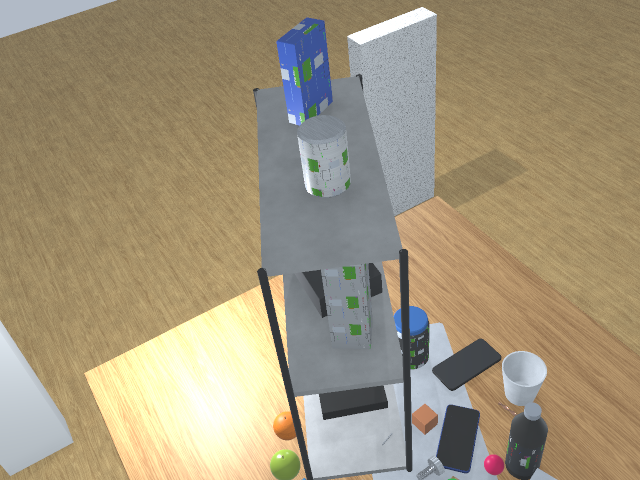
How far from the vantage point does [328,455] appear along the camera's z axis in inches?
55.58

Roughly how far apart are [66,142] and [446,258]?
8.583 ft

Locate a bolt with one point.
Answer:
[432,468]

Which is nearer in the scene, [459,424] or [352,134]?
[352,134]

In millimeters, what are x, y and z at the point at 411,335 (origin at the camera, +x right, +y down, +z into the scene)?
(199, 208, 1476)

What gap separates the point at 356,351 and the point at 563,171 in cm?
219.4

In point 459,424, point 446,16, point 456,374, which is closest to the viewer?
point 459,424

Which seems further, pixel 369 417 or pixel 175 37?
pixel 175 37

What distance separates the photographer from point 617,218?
2828 millimetres

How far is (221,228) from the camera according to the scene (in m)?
3.042

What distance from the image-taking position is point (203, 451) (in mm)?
1464

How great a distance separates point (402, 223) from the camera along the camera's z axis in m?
1.928

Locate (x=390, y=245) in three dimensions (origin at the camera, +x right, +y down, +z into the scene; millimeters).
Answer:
(101, 8, 976)

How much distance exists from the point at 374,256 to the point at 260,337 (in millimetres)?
779

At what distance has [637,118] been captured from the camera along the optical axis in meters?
3.319

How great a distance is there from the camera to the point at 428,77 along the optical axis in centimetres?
261.6

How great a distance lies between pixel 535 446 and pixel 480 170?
2050mm

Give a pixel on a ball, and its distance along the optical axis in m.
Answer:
[494, 464], 1.334 m

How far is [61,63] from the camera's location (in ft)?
14.415
